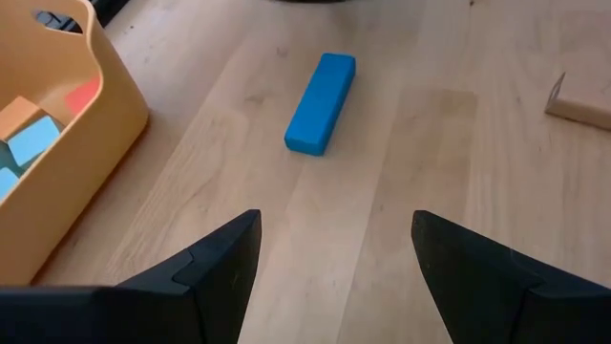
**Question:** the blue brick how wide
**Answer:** ~2.6 centimetres.

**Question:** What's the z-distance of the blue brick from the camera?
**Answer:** ~20.3 centimetres.

